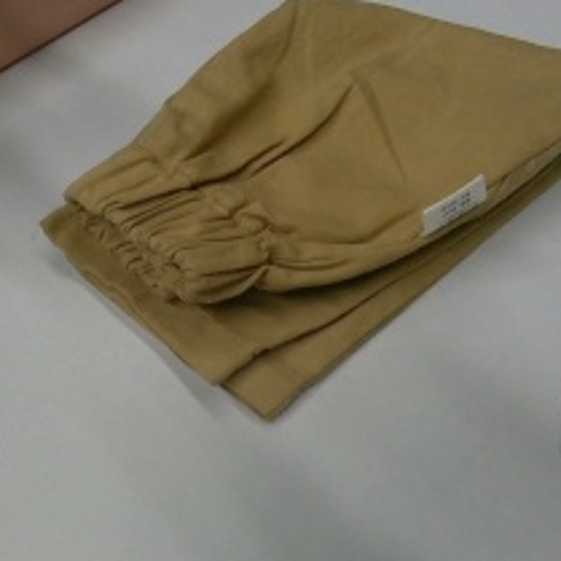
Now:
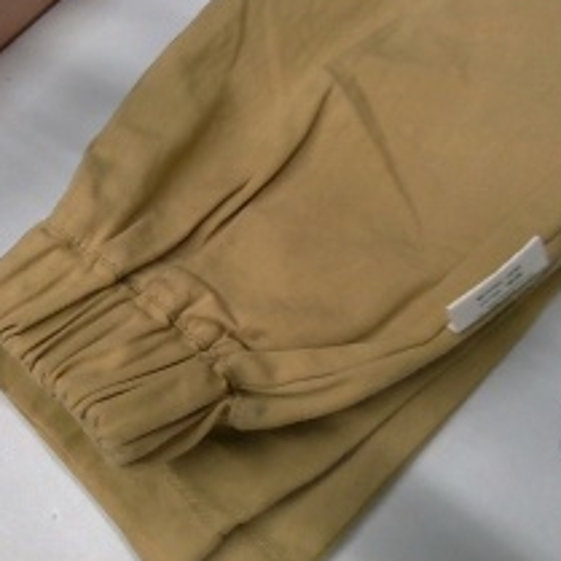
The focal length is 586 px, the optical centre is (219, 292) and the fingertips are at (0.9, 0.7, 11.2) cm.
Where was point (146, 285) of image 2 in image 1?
[211, 193]
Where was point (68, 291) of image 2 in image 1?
[156, 187]
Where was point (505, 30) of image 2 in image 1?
[476, 66]
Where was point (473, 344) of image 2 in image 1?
[435, 254]
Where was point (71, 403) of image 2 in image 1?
[164, 249]
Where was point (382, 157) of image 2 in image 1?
[383, 135]
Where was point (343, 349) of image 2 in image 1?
[348, 246]
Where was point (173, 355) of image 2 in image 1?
[232, 234]
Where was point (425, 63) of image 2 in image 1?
[419, 80]
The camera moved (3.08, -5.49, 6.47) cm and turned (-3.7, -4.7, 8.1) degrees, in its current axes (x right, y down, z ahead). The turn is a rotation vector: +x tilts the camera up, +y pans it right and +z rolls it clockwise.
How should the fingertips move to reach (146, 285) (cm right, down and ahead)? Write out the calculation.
In image 1: (211, 193)
Lens distortion: small
With the camera's turn undone = (211, 193) rotated by (3.7, 4.7, -8.1) degrees = (242, 152)
Parallax in y = 152 - 285 = -133 px
Pixels from centre = 152 - 292 = -140 px
Depth = (focal length * move down - pixels from centre * move ahead) / parallax = (586 * (-5.49) - (-140) * 6.47) / (-133) = (-3217.14 - (-905.8)) / (-133) = -2311.34 / (-133) = 17.4 cm
Right of the camera = (x - centre x) * depth / focal length = (146 - 219) * 17.4 / 586 = -2.2 cm
Down from the camera = (y - centre y) * depth / focal length = (285 - 292) * 17.4 / 586 = -0.2 cm
From the fingertips = (right, down, depth) - fingertips = (-2.2, -0.2, 17.4) - (0.9, 0.7, 11.2) = (-3.1, -0.9, 6.2) cm
Between the fingers? no
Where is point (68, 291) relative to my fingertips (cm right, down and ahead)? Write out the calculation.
In image 1: (156, 187)
Lens distortion: small
With the camera's turn undone = (156, 187) rotated by (3.7, 4.7, -8.1) degrees = (187, 155)
Parallax in y = 155 - 291 = -136 px
Pixels from centre = 155 - 292 = -137 px
Depth = (focal length * move down - pixels from centre * move ahead) / parallax = (586 * (-5.49) - (-137) * 6.47) / (-136) = (-3217.14 - (-886.39)) / (-136) = -2330.75 / (-136) = 17.1 cm
Right of the camera = (x - centre x) * depth / focal length = (68 - 219) * 17.1 / 586 = -4.4 cm
Down from the camera = (y - centre y) * depth / focal length = (291 - 292) * 17.1 / 586 = 0.0 cm
From the fingertips = (right, down, depth) - fingertips = (-4.4, 0.0, 17.1) - (0.9, 0.7, 11.2) = (-5.3, -0.7, 5.9) cm
Between the fingers? no
